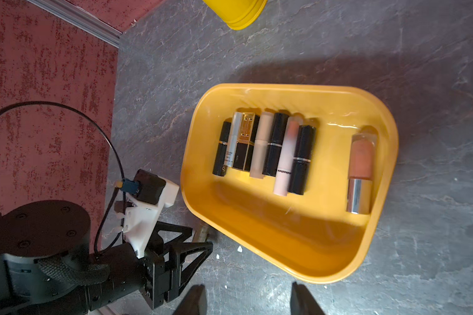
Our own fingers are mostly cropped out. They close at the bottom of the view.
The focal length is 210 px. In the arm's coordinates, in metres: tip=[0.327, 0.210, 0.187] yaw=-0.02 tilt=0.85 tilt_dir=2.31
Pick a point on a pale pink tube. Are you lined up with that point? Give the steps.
Pale pink tube: pixel (285, 160)
Where the gripper would land if it went straight down: (341, 244)
Error right in the image ≈ -0.057 m
Error up in the image ≈ 0.090 m
Image right, in the arm's axes = (cos(yaw), sin(yaw)) = (cos(-0.02), sin(-0.02)) = (1.000, -0.020)
Image up, in the arm's axes = (-sin(yaw), cos(yaw)) = (0.020, 1.000)
Move = error right * image right + error up * image up = -0.057 * (1.000, -0.020) + 0.090 * (0.020, 1.000) = (-0.055, 0.091) m
New position = tip + move = (0.327, 0.210) + (-0.055, 0.091) = (0.272, 0.301) m
Length of the move = sqrt((-0.055)^2 + 0.091^2) = 0.106 m
Lined up (within 0.02 m)? 0.106 >= 0.02, so no
